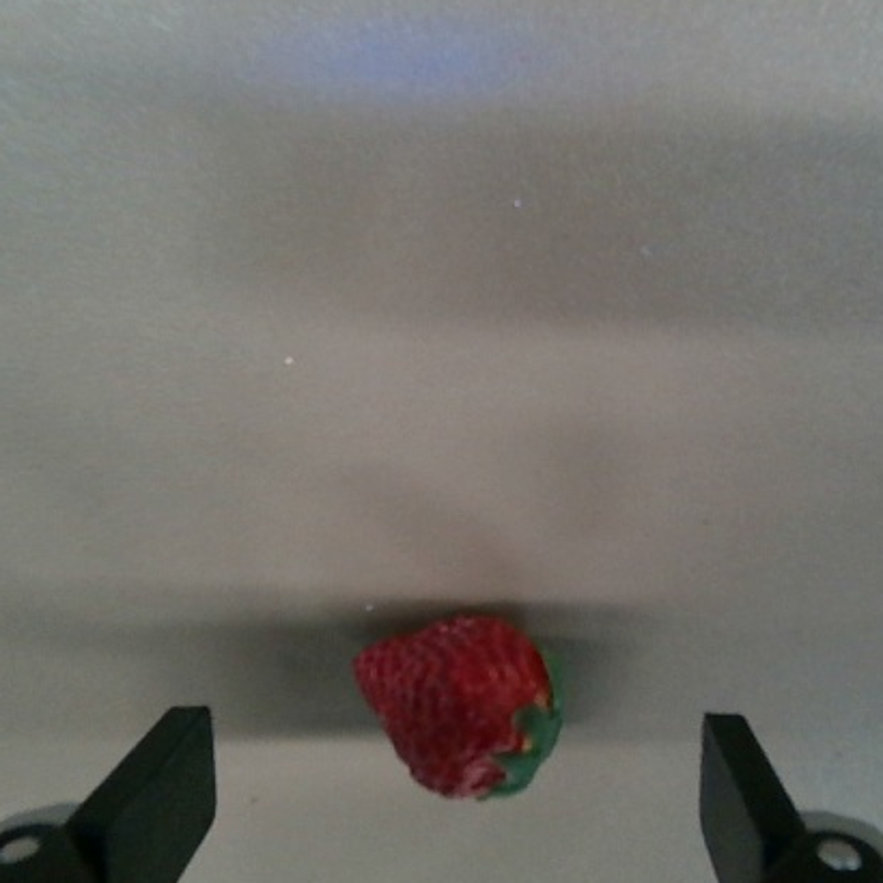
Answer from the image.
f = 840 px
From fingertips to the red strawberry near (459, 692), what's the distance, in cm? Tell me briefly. The gap from the gripper tips to the red strawberry near (459, 692) is around 2.3 cm.
